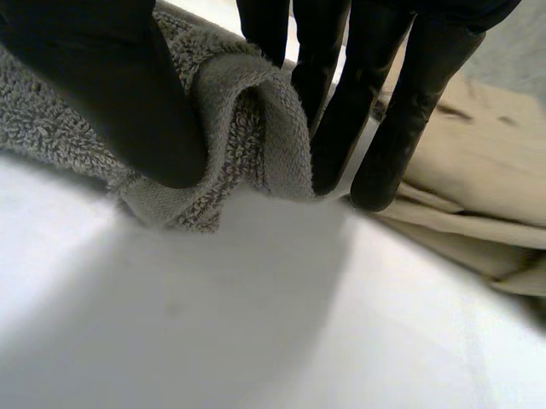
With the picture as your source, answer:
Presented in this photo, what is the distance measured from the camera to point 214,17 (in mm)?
381

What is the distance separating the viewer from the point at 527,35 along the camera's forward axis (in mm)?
509

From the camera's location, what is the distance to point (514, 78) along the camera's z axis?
21.35 inches

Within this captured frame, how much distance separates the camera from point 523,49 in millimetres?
519

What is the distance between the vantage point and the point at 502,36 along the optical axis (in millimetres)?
519

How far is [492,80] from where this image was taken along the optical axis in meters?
0.552

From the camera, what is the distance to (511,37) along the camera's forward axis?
516 millimetres
